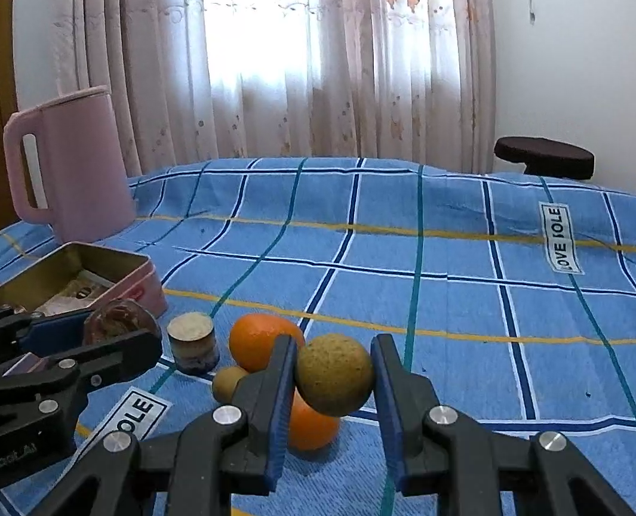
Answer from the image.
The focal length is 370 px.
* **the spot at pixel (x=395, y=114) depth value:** 1634 millimetres
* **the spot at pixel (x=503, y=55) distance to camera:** 1944 millimetres
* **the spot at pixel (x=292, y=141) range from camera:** 1353 millimetres
